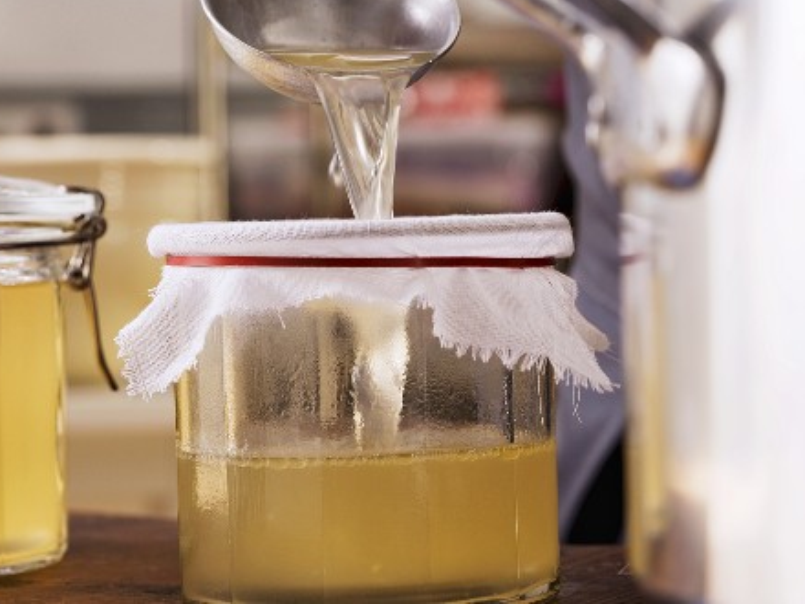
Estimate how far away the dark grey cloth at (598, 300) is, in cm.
110.1
